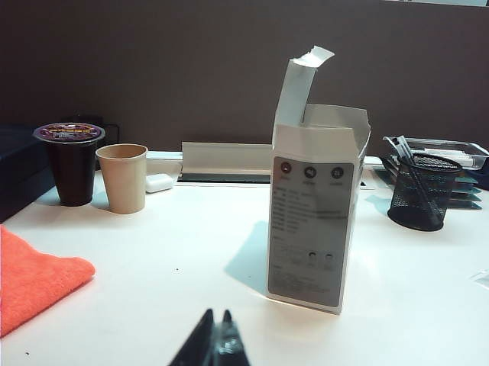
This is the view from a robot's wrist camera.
**how far to the mask box @ x=315, y=214 from the fingertips
Measure in centimetres. Just the number.**
23.3

